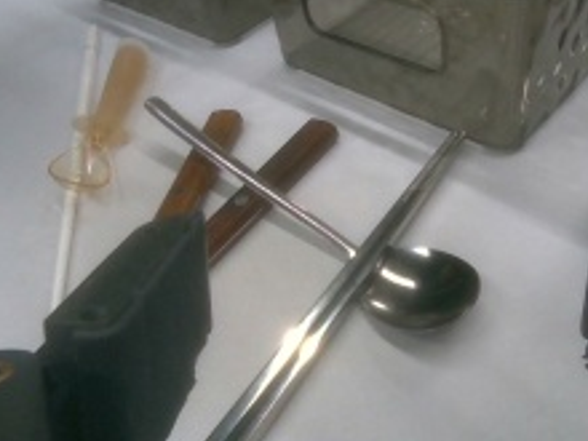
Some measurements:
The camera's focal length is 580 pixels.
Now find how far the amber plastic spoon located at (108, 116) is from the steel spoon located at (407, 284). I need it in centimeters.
19.9
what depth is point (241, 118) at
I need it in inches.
11.5
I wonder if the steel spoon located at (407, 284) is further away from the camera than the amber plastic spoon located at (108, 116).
nope
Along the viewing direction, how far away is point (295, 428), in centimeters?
18.6
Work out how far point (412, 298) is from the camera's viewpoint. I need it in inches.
7.7
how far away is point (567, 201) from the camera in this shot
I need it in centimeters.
22.6
